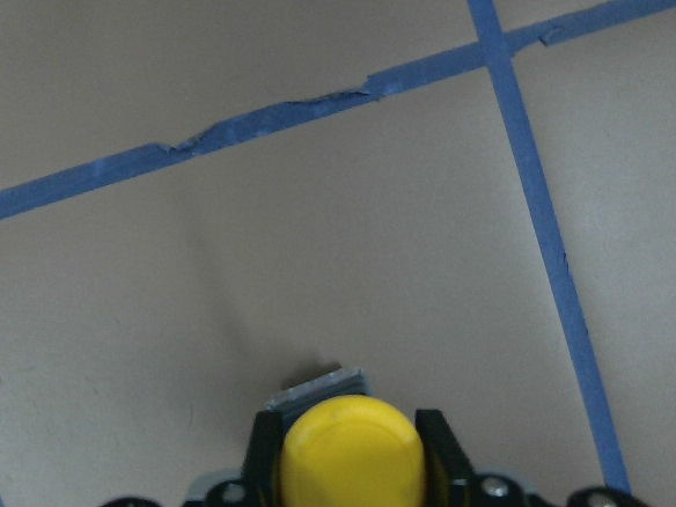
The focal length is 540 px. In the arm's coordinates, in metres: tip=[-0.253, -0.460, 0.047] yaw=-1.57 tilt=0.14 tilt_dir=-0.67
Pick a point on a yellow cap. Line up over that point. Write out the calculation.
Yellow cap: pixel (353, 453)
Going straight down, the gripper lands at: (347, 443)
Error right in the image ≈ -0.002 m
Error up in the image ≈ 0.006 m
Image right, in the arm's axes = (cos(yaw), sin(yaw)) = (cos(-1.57), sin(-1.57)) = (0.001, -1.000)
Image up, in the arm's axes = (-sin(yaw), cos(yaw)) = (1.000, 0.001)
Move = error right · image right + error up · image up = -0.002 · (0.001, -1.000) + 0.006 · (1.000, 0.001) = (0.006, 0.002) m
Target = tip + move = (-0.253, -0.460) + (0.006, 0.002) = (-0.247, -0.458) m
Length of the move = √(0.006² + 0.002²) = 0.006 m
Lined up before the move (within 0.02 m)? 0.006 < 0.02, so yes
